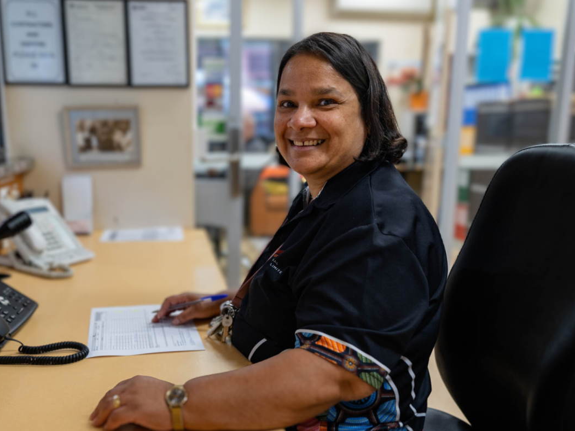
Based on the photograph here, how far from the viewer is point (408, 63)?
569 centimetres

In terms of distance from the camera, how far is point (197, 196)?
2476 mm

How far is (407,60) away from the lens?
224 inches

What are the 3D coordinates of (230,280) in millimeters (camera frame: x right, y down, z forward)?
(-320, 366, 2704)

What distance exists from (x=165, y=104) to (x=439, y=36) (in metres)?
3.13

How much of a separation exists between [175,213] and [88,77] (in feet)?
2.27

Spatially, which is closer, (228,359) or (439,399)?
(228,359)

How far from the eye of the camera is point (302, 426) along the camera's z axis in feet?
2.81

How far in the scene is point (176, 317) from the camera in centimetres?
117

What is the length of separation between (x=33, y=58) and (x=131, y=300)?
1261 mm

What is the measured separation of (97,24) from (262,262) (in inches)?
59.2

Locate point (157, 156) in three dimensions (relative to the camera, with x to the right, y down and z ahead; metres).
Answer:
(-0.59, -0.27, 2.18)

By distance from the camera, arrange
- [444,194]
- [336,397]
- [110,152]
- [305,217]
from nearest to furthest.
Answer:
[336,397], [305,217], [110,152], [444,194]

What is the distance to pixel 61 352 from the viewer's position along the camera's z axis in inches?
39.8

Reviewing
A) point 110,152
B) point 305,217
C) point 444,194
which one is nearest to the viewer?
point 305,217

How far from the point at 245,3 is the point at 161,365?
4.66 m

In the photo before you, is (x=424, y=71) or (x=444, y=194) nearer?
(x=444, y=194)

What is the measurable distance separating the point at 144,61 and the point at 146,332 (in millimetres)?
1376

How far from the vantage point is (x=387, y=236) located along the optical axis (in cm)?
80

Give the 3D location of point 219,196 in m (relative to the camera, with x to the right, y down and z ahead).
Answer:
(-0.36, -0.10, 2.50)

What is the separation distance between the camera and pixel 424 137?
4698 millimetres

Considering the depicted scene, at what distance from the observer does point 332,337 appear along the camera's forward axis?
74 centimetres

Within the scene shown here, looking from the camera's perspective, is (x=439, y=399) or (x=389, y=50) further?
(x=389, y=50)
